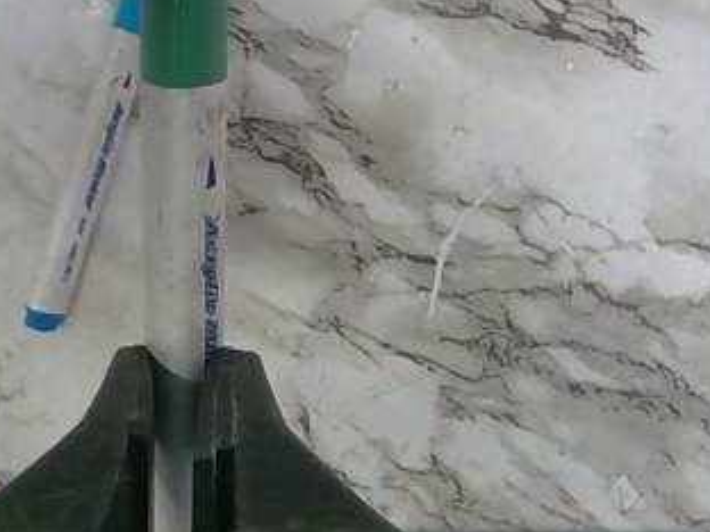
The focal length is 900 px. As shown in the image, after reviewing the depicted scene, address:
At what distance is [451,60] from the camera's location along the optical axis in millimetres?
253

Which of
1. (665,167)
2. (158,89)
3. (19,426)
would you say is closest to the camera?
(158,89)

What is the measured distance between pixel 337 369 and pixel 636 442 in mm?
84

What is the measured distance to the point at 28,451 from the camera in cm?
27.2

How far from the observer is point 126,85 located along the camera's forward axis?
25.3 centimetres

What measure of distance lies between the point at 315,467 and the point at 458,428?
172mm

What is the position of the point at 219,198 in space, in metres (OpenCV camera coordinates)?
(-0.020, -0.010, 0.132)

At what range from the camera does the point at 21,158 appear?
0.868 feet

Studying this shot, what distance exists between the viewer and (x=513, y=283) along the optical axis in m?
0.257

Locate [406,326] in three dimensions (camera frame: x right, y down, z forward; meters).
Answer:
(0.014, 0.017, 0.260)

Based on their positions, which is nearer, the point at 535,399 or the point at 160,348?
the point at 160,348

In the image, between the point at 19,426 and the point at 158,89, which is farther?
the point at 19,426

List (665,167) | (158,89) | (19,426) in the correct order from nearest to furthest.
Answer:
(158,89) < (665,167) < (19,426)

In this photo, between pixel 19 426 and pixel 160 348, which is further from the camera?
pixel 19 426

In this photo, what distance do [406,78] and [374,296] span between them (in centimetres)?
6.2

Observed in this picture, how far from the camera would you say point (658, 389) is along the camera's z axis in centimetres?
25.6

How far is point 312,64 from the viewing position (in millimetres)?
256

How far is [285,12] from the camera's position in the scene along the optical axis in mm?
255

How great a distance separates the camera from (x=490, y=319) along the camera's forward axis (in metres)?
0.258

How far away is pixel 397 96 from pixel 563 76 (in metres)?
0.045

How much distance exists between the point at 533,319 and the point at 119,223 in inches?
4.83

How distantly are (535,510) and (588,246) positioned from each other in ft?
0.247

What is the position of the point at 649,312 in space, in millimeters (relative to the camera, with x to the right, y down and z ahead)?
(79, 13, 255)
